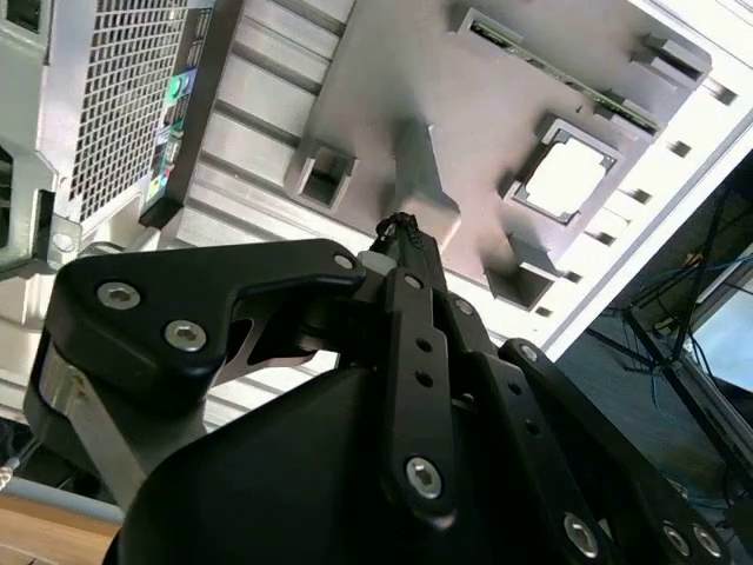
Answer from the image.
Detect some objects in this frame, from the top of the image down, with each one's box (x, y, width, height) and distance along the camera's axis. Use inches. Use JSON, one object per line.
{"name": "black metal frame", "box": [139, 0, 105, 230], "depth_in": 11.0}
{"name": "silver metal computer case", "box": [0, 0, 212, 396], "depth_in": 7.4}
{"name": "black metal frame", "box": [585, 190, 168, 302], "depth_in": 41.3}
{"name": "black metal frame", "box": [26, 214, 703, 351], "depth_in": 2.9}

